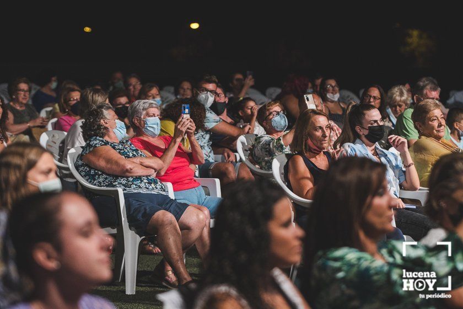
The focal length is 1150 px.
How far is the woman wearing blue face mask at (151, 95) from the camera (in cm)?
1301.7
